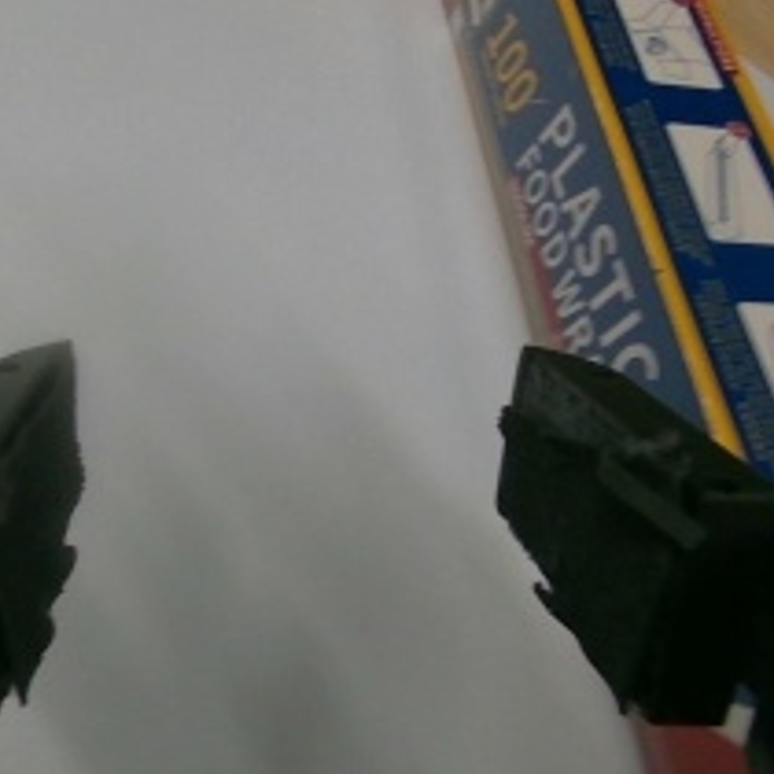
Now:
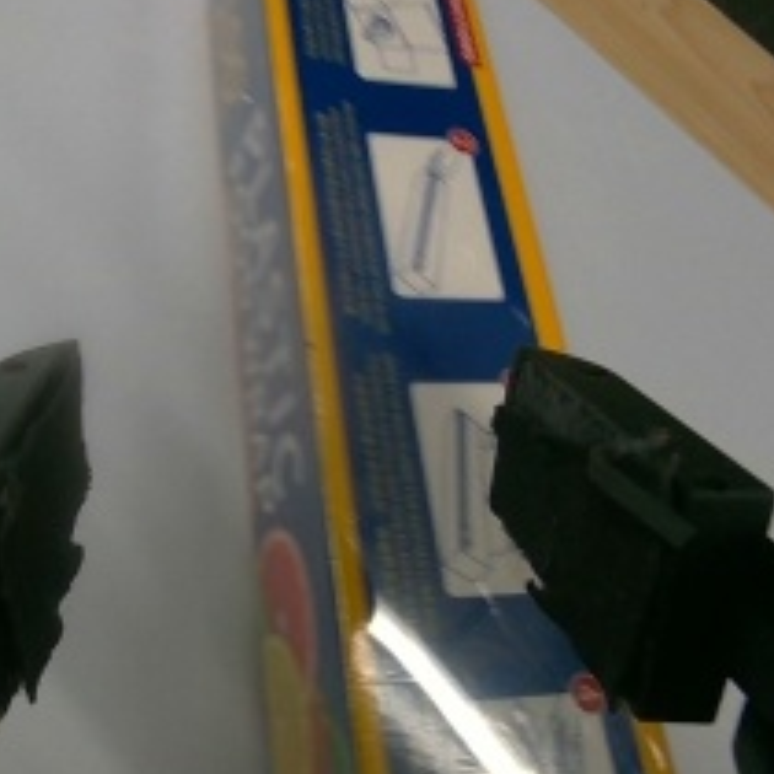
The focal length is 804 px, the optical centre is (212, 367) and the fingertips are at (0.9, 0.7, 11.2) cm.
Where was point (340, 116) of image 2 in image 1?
[643, 109]
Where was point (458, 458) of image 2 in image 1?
out of view
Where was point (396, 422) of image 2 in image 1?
[733, 329]
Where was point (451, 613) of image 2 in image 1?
out of view
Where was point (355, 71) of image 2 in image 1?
[645, 77]
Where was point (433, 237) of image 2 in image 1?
[730, 198]
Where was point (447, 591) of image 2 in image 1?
out of view
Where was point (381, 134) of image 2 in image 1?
[675, 123]
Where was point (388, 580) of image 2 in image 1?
[755, 437]
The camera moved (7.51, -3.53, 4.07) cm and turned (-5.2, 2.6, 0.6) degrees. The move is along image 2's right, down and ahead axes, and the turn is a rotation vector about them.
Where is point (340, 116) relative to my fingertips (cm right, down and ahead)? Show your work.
Match in image 1: (643, 109)
Lens distortion: small
Without the rotation = (643, 109) rotated by (5.2, -2.6, -0.6) degrees = (608, 29)
Shift in x = 608 - 340 = 268 px
Pixels from centre = 608 - 212 = 396 px
Depth = (focal length × move right - pixels from centre × move ahead) / shift = (804 × 7.51 - 396 × 4.07) / 268 = (6038.04 - 1611.72) / 268 = 4426.32 / 268 = 16.5 cm
Right of the camera = (x - centre x) × depth / focal length = (340 - 212) × 16.5 / 804 = 2.6 cm
Down from the camera = (y - centre y) × depth / focal length = (116 - 367) × 16.5 / 804 = -5.2 cm
From the fingertips = (right, down, depth) - fingertips = (2.6, -5.2, 16.5) - (0.9, 0.7, 11.2) = (1.7, -5.9, 5.3) cm
Between the fingers? no
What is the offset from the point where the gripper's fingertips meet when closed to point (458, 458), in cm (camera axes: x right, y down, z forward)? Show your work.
Match in image 1: out of view, so can't triangulate
Depth ≈ 13.9 cm
Right of the camera = (x - centre x) × depth / focal length = (458 - 212) × 13.9 / 804 = 4.3 cm
Down from the camera = (y - centre y) × depth / focal length = (458 - 367) × 13.9 / 804 = 1.6 cm
From the fingertips = (right, down, depth) - fingertips = (4.3, 1.6, 13.9) - (0.9, 0.7, 11.2) = (3.4, 0.9, 2.7) cm
Between the fingers? no
